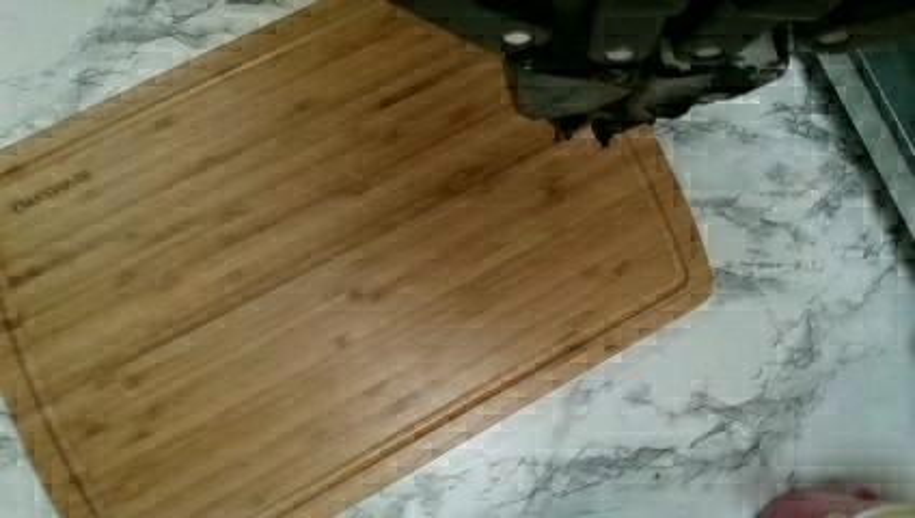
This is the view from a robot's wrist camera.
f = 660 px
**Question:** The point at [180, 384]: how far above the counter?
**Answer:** Its height is 1.7 centimetres.

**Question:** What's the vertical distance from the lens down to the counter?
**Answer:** The camera is at 43.1 centimetres.

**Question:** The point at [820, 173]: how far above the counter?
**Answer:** Its height is 0.0 centimetres.

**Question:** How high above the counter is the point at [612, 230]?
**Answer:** Its height is 2.0 centimetres.

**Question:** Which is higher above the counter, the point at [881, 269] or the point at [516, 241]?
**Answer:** The point at [516, 241] is higher.

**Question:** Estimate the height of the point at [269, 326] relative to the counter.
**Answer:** Its height is 1.8 centimetres.

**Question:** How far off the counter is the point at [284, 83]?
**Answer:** It's 1.8 centimetres up.

